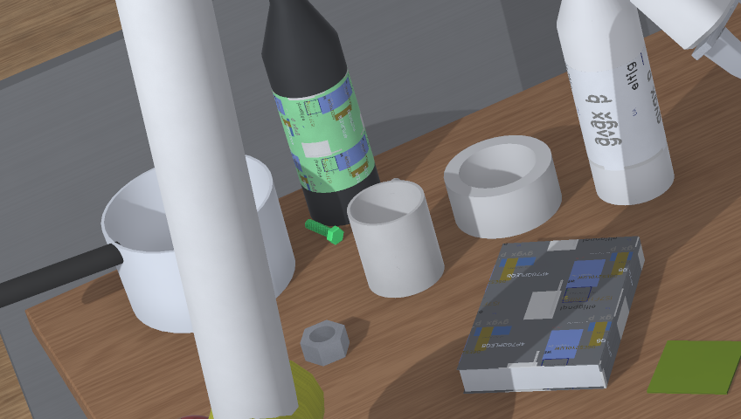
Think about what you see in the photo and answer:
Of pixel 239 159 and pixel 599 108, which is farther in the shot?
pixel 599 108

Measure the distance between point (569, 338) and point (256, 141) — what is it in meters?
0.668

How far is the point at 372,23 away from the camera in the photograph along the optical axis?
3.089 meters

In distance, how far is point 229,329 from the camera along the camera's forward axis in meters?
2.255

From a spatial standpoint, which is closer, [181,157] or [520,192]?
[181,157]

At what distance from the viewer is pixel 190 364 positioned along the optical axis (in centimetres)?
268.7

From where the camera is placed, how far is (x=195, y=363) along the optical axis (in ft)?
8.813

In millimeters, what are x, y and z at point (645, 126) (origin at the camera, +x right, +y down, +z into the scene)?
(257, -78, 2691)

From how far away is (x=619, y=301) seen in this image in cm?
255.7

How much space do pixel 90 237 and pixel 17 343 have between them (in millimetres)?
140

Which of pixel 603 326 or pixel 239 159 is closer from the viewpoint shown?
pixel 239 159

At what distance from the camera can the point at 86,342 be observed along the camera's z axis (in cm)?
276.2

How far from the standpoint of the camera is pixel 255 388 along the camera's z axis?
2288 mm

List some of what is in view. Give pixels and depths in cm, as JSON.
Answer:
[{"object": "book", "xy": [552, 316], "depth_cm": 256.1}]

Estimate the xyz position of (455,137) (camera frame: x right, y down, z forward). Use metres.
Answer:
(0.086, -0.073, 2.912)

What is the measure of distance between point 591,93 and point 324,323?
326mm

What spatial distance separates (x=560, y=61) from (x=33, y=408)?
2.283 ft

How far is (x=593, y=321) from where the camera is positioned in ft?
8.330
